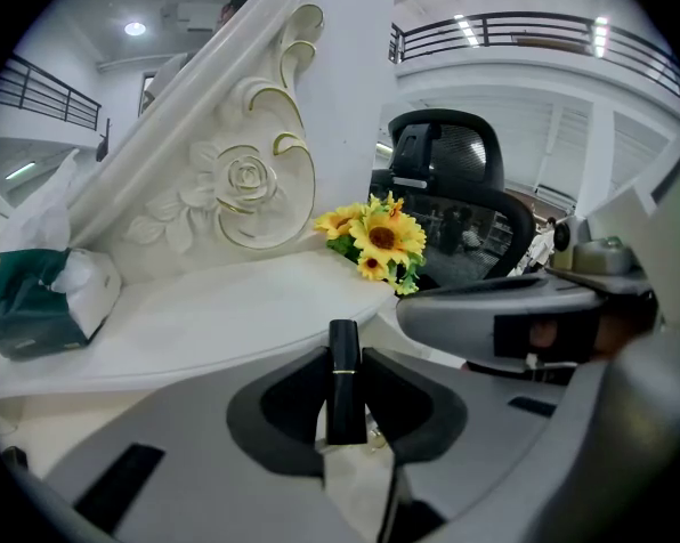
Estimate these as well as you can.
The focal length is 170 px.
Input: Guess how far the lipstick at pixel (346, 380) is from the lens. Answer in cm. Round it. Use a full sentence.
Output: The z-distance from the camera to the lipstick at pixel (346, 380) is 10 centimeters.
Input: Which is nearer to us in this shot, the spot at pixel (199, 316) or the spot at pixel (345, 113)? Use a full sentence.
Output: For the spot at pixel (199, 316) versus the spot at pixel (345, 113), closer to the camera is the spot at pixel (199, 316).
Input: Which object lies further away from the lens, the spot at pixel (268, 278) or the spot at pixel (413, 266)? Use a full sentence.
Output: Of the spot at pixel (268, 278) and the spot at pixel (413, 266), the camera is farther from the spot at pixel (413, 266).
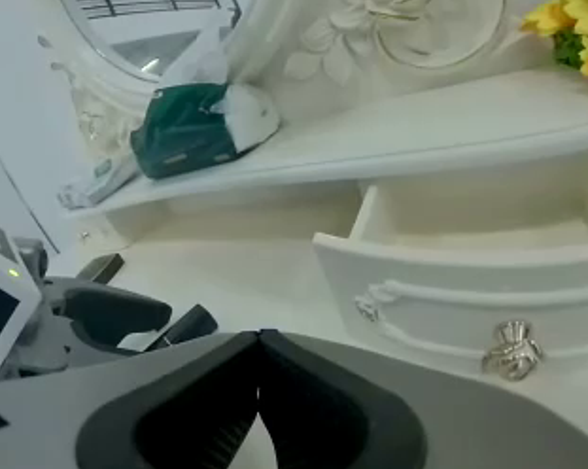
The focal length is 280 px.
Input: Guess how far the small drawer at pixel (505, 260) is from the lens. Answer in cm. Round it. Use a full sentence.
Output: The z-distance from the camera to the small drawer at pixel (505, 260) is 9 centimeters.
Input: Which is nearer to us in this shot, the spot at pixel (390, 388) or the spot at pixel (505, 205)? Use a full sentence.
Output: For the spot at pixel (390, 388) versus the spot at pixel (505, 205), closer to the camera is the spot at pixel (390, 388).
Input: Which object lies further away from the lens, the spot at pixel (507, 256) or the spot at pixel (352, 254)? Use a full sentence.
Output: Of the spot at pixel (507, 256) and the spot at pixel (352, 254), the camera is farther from the spot at pixel (352, 254).
